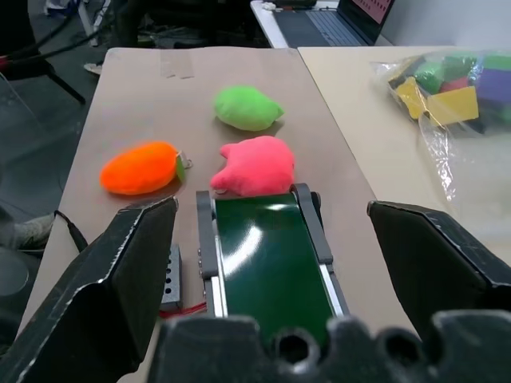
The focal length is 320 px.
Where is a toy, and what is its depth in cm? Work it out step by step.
Location: (259, 167)
Edges: (226, 165), (293, 165)
Size in the image = 293 − 226 = 67 px
Actual size ≈ 8.2 cm
Depth = focal length × actual size / size in the image = 320 × 8.2 / 67 = 39.2 cm
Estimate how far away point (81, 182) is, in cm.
38.2
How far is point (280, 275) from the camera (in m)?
0.254
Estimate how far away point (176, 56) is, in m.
0.612
